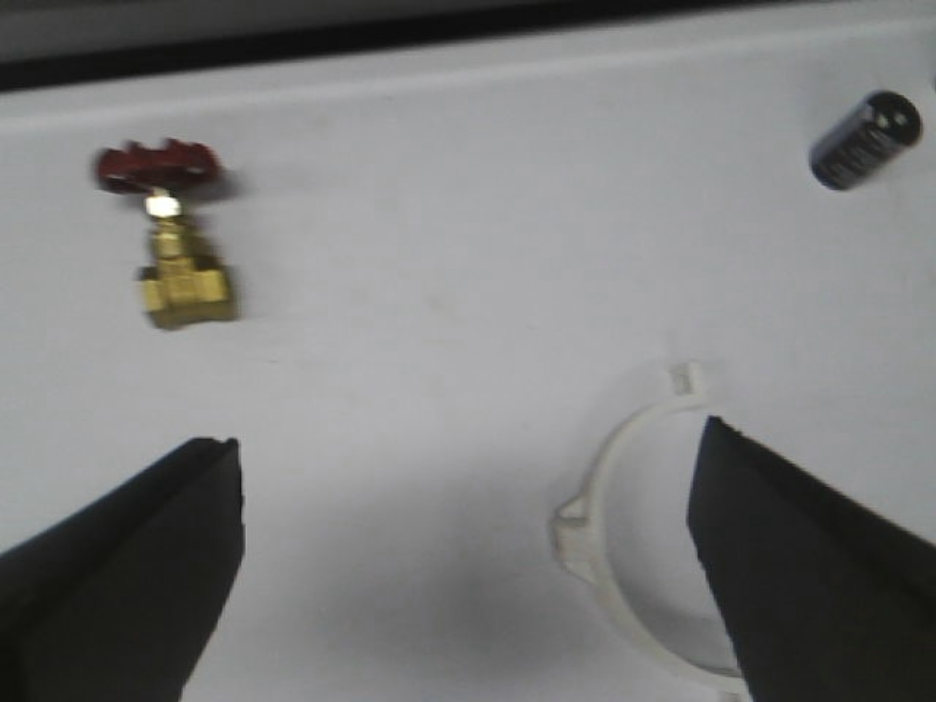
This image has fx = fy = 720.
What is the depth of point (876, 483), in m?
0.331
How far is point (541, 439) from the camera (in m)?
0.325
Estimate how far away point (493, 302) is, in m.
0.341
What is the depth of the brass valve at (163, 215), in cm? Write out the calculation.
Physical size ≈ 7.5 cm
Endpoints: (156, 149), (177, 327)
Apparent size = √((177 − 156)² + (327 − 149)²) = 179 px
Distance from the camera = focal length × physical size ÷ apparent size = 720 × 7.5 ÷ 179 = 30.2 cm
